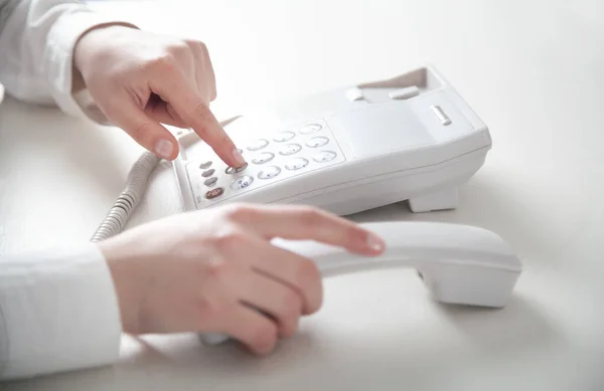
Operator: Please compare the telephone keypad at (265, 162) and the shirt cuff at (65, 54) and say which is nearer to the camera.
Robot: the telephone keypad
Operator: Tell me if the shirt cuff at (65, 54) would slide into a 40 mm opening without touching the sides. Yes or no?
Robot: no
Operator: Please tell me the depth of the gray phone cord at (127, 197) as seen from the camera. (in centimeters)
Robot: 70 cm
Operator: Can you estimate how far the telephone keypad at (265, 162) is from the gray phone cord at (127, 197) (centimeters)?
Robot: 10 cm
